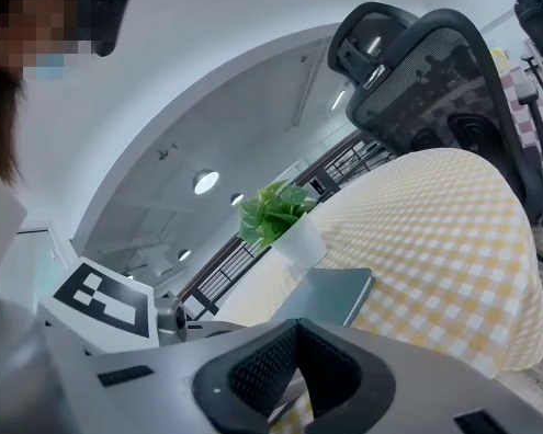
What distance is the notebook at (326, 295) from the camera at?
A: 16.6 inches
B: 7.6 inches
B
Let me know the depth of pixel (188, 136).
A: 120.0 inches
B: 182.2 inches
A
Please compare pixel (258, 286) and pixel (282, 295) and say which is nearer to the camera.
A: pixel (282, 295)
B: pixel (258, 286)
A
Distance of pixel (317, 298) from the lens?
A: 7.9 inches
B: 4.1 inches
A
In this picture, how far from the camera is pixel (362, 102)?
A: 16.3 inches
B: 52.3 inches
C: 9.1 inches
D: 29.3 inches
A
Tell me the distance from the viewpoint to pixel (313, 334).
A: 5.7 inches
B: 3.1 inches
B
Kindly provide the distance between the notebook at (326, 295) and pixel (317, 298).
0.6 inches.
